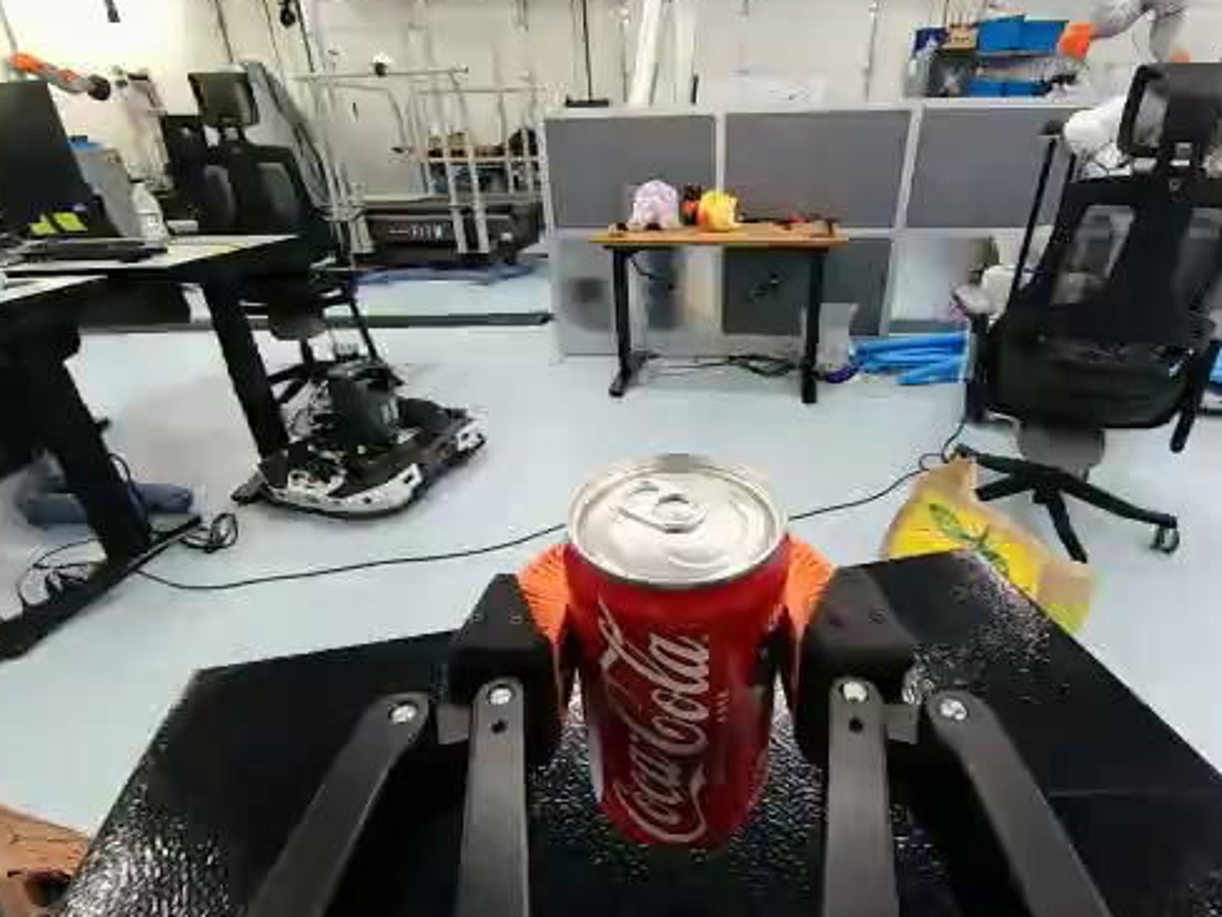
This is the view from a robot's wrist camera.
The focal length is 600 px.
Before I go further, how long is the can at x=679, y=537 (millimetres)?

119

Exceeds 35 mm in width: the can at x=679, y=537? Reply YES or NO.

YES

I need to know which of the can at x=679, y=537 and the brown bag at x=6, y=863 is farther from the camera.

brown bag

